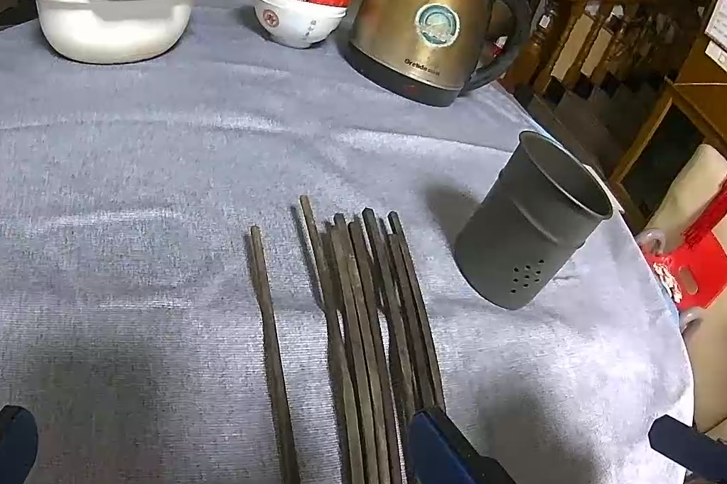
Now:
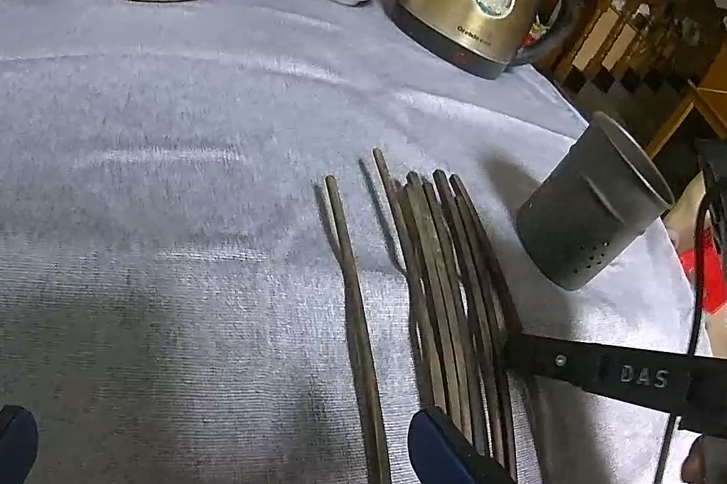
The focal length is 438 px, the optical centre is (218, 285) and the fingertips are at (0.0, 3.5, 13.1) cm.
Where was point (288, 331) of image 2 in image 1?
[209, 368]
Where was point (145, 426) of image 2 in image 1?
[86, 449]
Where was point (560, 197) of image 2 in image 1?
[493, 221]
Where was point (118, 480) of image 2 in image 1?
out of view
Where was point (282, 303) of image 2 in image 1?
[204, 343]
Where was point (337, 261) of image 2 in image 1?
[258, 304]
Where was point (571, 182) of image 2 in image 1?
[502, 206]
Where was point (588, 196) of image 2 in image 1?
[519, 219]
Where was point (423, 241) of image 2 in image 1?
[343, 279]
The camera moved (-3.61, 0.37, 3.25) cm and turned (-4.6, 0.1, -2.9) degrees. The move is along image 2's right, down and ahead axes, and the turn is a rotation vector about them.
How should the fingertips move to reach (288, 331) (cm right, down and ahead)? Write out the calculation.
Match in image 1: (209, 368)
Lens distortion: small
Without the rotation = (209, 368) rotated by (4.6, -0.1, 2.9) degrees = (205, 331)
Disparity in x = 205 − 288 = -83 px
Pixels from centre = 205 − 218 = -13 px
Depth = (focal length × move right − pixels from centre × move ahead) / disparity = (438 × (-3.61) − (-13) × 3.25) / (-83) = (-1581.18 − (-42.25)) / (-83) = -1538.93 / (-83) = 18.5 cm
Right of the camera = (x − centre x) × depth / focal length = (288 − 218) × 18.5 / 438 = 3.0 cm
Down from the camera = (y − centre y) × depth / focal length = (331 − 285) × 18.5 / 438 = 1.9 cm
From the fingertips = (right, down, depth) − fingertips = (3.0, 1.9, 18.5) − (0.0, 3.5, 13.1) = (3.0, -1.6, 5.4) cm
If I closed now, would that point be between the fingertips? no
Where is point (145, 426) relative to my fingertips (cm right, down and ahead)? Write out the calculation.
Match in image 1: (86, 449)
Lens distortion: too large to triangulate
Depth ≈ 15.4 cm
Right of the camera ≈ -2.7 cm
Down from the camera ≈ 5.2 cm
From the fingertips = (right, down, depth) − fingertips = (-2.7, 5.2, 15.4) − (0.0, 3.5, 13.1) = (-2.7, 1.7, 2.3) cm
If I closed now, would that point be between the fingertips? no
